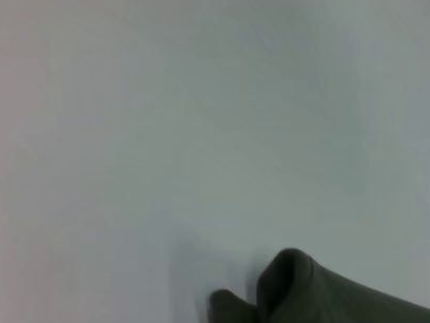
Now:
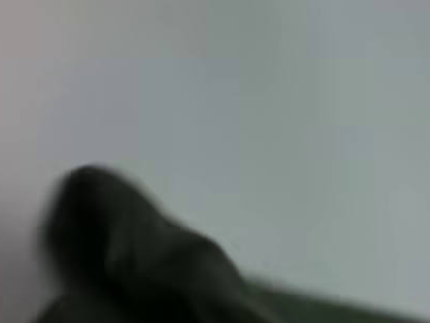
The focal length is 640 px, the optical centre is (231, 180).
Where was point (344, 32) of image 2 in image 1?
[363, 78]
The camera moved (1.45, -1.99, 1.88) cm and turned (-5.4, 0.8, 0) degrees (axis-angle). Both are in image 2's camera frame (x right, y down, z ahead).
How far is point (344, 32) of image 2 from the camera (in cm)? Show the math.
In image 1: (363, 78)
Lens distortion: small
Corrected for the turn = (363, 78) rotated by (5.4, -0.8, 0) degrees = (356, 15)
Parallax in y = 15 - 32 = -17 px
Pixels from centre = 15 - 180 = -165 px
Depth = (focal length * move down - pixels from centre * move ahead) / parallax = (640 * (-1.99) - (-165) * 1.88) / (-17) = (-1273.6 - (-310.2)) / (-17) = -963.4 / (-17) = 56.7 cm
